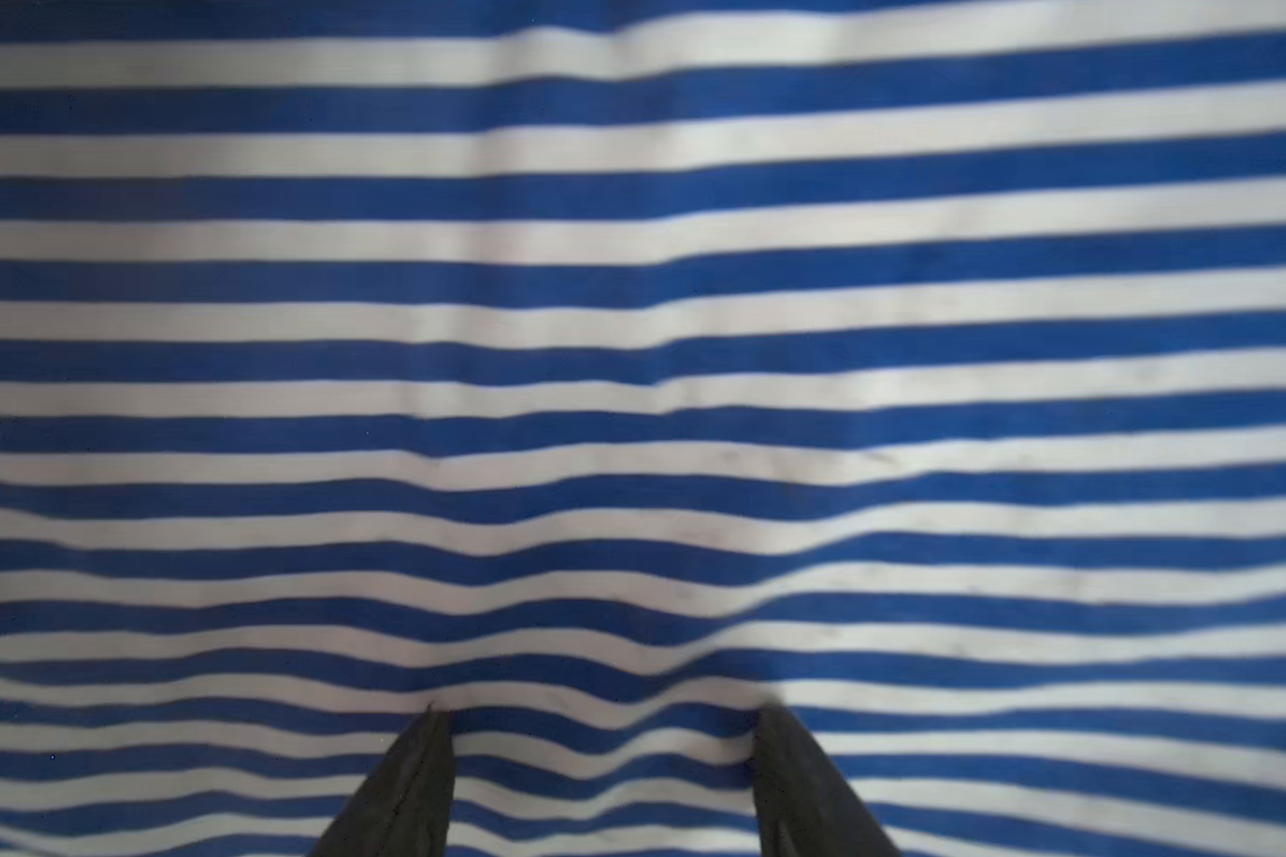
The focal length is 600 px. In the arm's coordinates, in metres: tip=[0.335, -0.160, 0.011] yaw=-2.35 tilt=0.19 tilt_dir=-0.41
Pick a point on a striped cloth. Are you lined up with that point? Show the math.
Striped cloth: pixel (594, 318)
Going straight down, the gripper lands at: (587, 744)
Offset right in the picture ≈ 0.000 m
Offset up in the picture ≈ 0.065 m
Picture right, in the arm's axes = (cos(yaw), sin(yaw)) = (cos(-2.35), sin(-2.35)) = (-0.703, -0.711)
Picture up, in the arm's axes = (-sin(yaw), cos(yaw)) = (0.711, -0.703)
Move = offset right × picture right + offset up × picture up = 0.000 × (-0.703, -0.711) + 0.065 × (0.711, -0.703) = (0.046, -0.046) m
New position = tip + move = (0.335, -0.160) + (0.046, -0.046) = (0.381, -0.206) m
Length of the move = √(0.046² + (-0.046)²) = 0.065 m
Lined up (within 0.02 m)? 0.065 ≥ 0.02, so no
